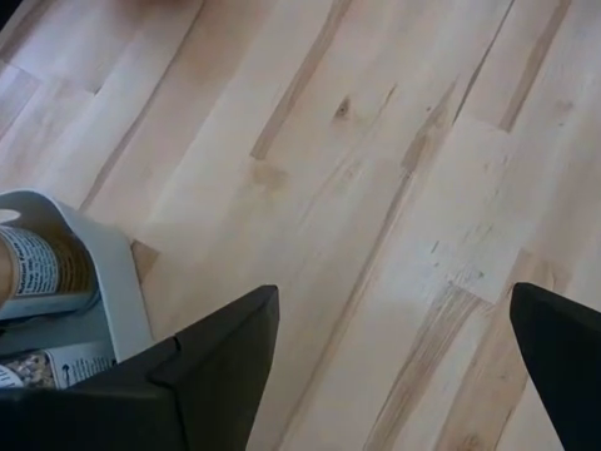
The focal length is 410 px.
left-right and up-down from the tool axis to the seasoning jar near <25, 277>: left by 7.5 inches; down by 1.7 inches
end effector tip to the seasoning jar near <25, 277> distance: 8.7 inches
